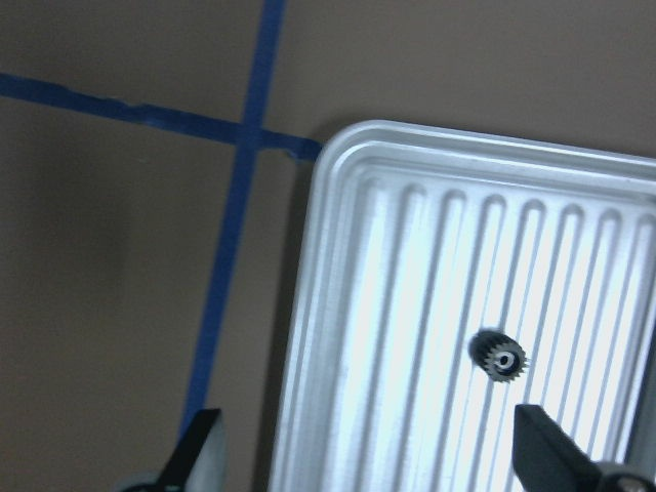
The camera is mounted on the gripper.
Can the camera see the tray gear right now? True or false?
True

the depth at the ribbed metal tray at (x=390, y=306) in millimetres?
221mm

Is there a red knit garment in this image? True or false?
False

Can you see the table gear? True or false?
False

